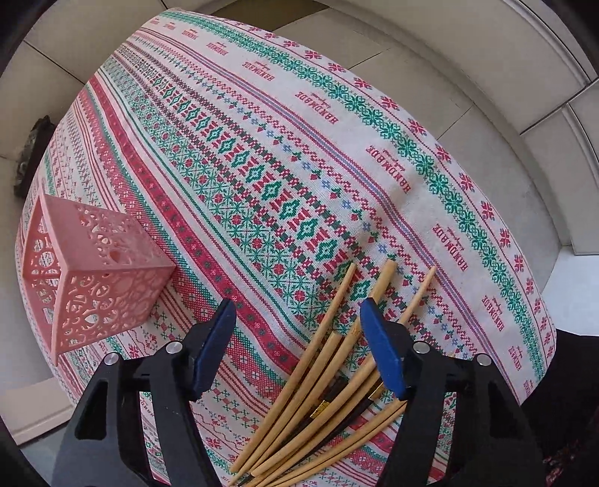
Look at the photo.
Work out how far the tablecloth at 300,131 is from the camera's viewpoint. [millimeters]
150 millimetres.
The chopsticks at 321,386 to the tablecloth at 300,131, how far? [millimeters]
177 millimetres.
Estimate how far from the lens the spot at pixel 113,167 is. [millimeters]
166 millimetres.
